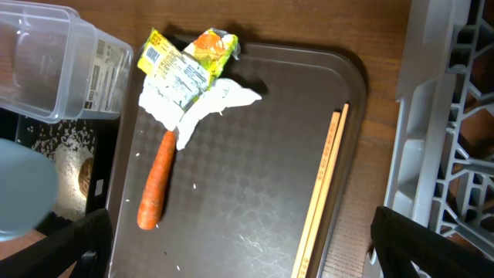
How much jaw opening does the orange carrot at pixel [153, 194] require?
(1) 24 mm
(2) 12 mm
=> (1)
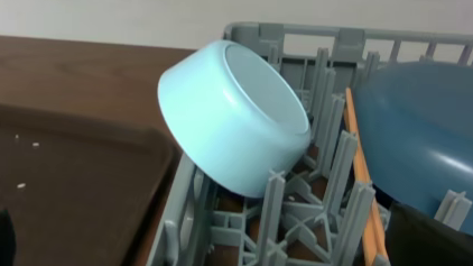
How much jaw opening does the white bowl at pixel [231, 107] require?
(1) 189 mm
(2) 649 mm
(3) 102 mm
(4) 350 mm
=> (3)
